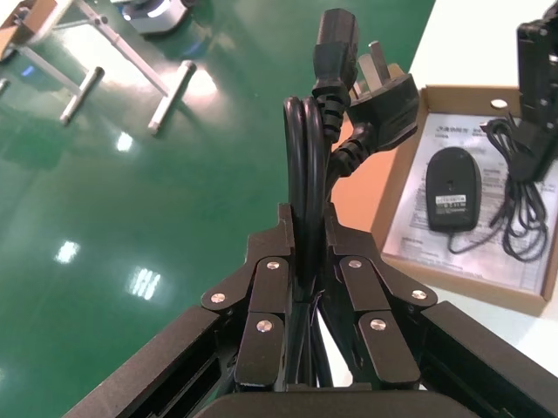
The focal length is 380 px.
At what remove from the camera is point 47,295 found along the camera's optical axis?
1.705 metres

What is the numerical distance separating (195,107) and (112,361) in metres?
1.187

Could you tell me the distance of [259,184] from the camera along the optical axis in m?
1.536

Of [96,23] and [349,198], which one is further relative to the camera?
[96,23]

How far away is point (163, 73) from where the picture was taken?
2.075 m

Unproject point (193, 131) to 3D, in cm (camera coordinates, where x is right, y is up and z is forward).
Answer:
(-40.7, 37.0, 180.9)

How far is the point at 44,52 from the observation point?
272.7 centimetres

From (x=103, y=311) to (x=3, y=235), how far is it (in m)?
0.914

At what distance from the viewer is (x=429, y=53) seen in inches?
22.09

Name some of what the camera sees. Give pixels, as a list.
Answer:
- thick coiled power cord [309, 165]
- black mouse [452, 187]

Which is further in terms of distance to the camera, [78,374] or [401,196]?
[78,374]

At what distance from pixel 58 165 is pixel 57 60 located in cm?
98.5

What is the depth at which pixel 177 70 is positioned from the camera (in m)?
2.050

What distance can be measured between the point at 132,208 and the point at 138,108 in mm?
621

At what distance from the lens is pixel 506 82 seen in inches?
19.23

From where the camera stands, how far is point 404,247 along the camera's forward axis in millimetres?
467

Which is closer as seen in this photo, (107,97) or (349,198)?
(349,198)

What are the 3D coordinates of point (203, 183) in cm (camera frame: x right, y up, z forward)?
(-32.5, 11.1, 164.5)
